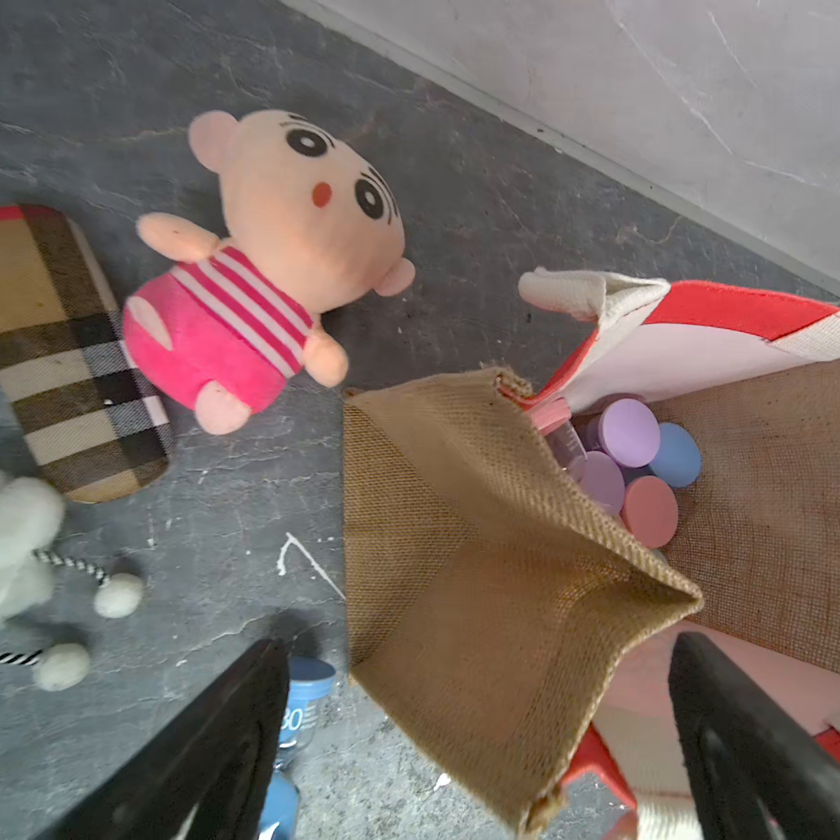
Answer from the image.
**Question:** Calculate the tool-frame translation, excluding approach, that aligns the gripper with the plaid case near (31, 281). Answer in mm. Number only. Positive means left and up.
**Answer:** 239, 29

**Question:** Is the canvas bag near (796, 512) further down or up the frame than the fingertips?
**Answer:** up

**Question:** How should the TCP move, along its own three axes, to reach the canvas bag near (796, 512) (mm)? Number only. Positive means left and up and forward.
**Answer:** -189, -92, 159

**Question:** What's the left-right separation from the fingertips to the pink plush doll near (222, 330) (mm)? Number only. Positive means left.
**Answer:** 138

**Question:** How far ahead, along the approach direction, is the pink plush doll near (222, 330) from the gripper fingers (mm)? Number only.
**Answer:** 181

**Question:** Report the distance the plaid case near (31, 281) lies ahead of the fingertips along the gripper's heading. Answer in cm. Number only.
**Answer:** 18.8

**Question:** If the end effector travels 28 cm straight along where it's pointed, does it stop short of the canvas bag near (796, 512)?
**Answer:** no

